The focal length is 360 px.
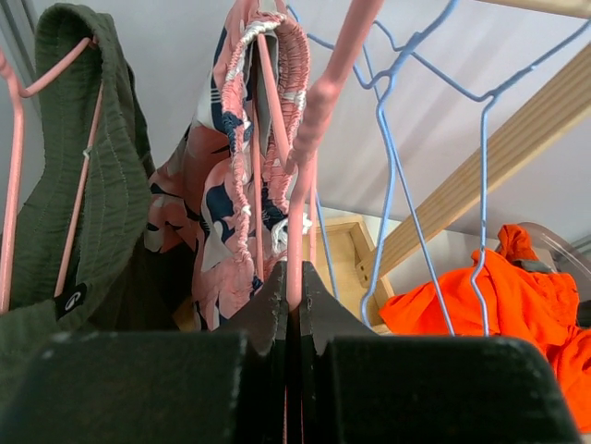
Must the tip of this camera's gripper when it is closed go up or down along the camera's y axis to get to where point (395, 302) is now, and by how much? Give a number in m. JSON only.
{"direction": "down", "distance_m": 0.126}

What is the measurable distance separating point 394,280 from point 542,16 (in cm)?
50.2

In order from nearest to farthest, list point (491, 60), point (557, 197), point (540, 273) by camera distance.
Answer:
point (491, 60) < point (540, 273) < point (557, 197)

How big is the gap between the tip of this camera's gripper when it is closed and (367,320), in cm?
57.2

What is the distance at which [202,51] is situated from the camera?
1.633ft

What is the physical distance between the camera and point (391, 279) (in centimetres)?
76.0

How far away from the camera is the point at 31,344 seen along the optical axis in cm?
16.1

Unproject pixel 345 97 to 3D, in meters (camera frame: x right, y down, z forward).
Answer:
(0.073, -0.196, 0.555)

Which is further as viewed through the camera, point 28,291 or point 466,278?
point 466,278

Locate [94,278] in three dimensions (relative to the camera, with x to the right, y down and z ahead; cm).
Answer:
(-11.2, 2.9, 19.6)

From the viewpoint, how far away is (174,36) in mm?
481

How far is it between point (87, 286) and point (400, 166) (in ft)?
1.876

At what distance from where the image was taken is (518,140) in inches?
15.26

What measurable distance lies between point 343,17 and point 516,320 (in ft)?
1.824

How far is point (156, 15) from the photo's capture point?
45.7 cm

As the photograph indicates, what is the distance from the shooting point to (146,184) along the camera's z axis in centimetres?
26.0

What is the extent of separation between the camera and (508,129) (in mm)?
398

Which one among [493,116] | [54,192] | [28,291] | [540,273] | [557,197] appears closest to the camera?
[28,291]

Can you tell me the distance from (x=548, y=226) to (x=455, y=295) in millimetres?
407

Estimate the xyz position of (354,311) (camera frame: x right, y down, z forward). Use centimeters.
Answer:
(10.6, 16.5, 69.0)

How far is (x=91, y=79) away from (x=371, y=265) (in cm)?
54.5

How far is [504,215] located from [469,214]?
0.081 m

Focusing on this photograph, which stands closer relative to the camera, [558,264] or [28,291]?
[28,291]

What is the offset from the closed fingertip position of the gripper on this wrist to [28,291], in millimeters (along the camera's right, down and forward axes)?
(-180, 27, 90)

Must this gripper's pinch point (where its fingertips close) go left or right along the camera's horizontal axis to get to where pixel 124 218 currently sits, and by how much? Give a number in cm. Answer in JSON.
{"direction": "left", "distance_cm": 11.8}

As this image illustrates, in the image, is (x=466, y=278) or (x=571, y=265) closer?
(x=466, y=278)

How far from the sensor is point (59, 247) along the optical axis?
0.862 feet
